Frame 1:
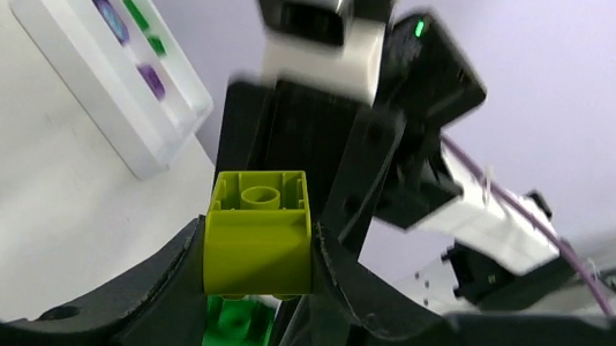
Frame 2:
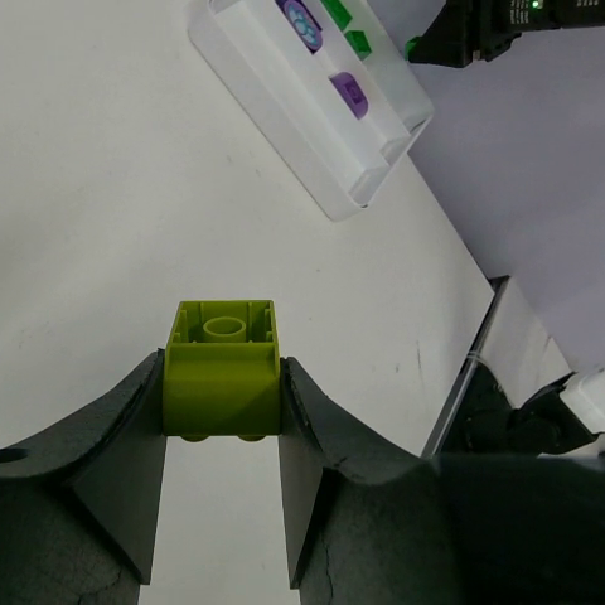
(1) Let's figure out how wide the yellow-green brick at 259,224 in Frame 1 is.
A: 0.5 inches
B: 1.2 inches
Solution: B
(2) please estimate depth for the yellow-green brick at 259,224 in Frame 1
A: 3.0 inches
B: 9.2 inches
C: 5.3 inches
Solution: C
